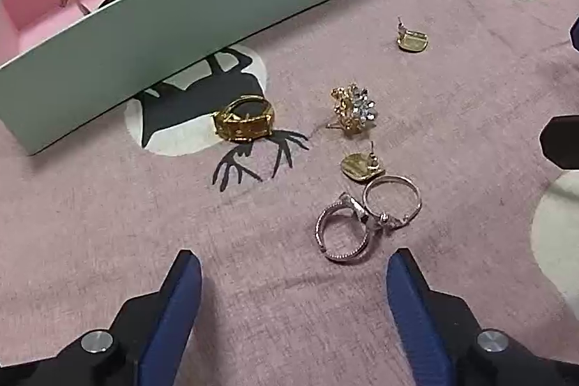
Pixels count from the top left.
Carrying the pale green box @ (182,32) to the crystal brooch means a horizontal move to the right in the frame.
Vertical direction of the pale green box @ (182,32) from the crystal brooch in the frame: up
